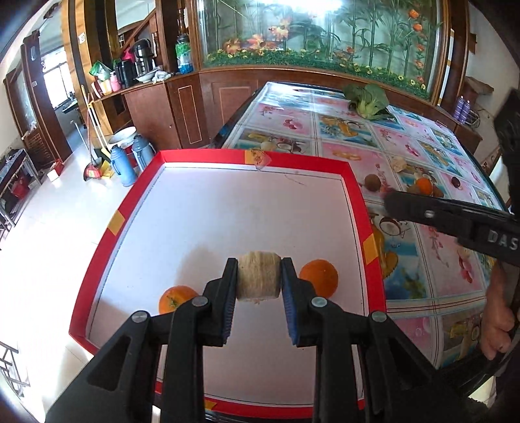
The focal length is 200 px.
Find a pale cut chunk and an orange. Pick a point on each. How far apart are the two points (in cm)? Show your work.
Pale cut chunk: pixel (259, 267), depth ~ 10.3 cm
Orange: pixel (318, 272), depth ~ 13.7 cm
Difference in the image plane ~ 4.6 cm
Depth difference = 13.7 - 10.3 = 3.4 cm
Total distance = sqrt(difference in the image plane**2 + depth difference**2) = sqrt(4.6**2 + 3.4**2) = 5.7 cm
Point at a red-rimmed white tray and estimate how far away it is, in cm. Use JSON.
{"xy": [197, 209], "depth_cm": 21.3}
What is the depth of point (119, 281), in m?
0.155
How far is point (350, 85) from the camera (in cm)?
39.2
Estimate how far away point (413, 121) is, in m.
0.455
